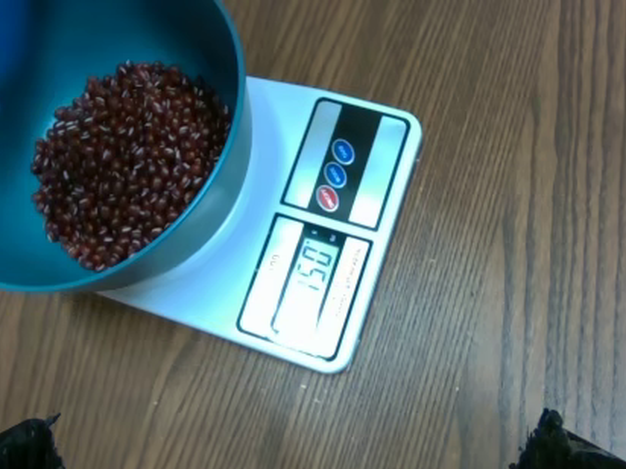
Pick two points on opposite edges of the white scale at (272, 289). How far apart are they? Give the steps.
Real size ≈ 15.0 cm
Opposite edges: (224, 338), (307, 89)
Apparent size = √((307 − 224)² + (338 − 89)²) = 262 px
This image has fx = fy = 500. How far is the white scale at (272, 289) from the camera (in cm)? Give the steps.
Distance = focal length × real size / apparent size = 500 × 15.0 / 262 = 28.6 cm
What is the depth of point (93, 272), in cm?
25.8
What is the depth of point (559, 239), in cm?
25.9
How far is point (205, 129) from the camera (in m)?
0.258
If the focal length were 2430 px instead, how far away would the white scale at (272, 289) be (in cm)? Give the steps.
Distance = focal length × real size / apparent size = 2430 × 15.0 / 262 = 139.1 cm
